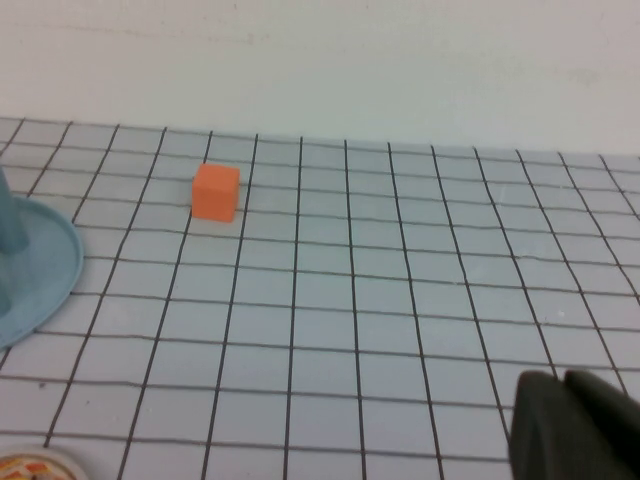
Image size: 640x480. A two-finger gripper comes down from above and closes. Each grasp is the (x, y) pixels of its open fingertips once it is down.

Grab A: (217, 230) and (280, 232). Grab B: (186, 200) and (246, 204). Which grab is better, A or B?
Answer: B

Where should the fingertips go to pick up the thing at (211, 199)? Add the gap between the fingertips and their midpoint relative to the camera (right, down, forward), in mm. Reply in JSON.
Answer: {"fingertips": [[184, 197], [249, 204]], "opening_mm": 59, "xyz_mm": [-86, -42, 544]}

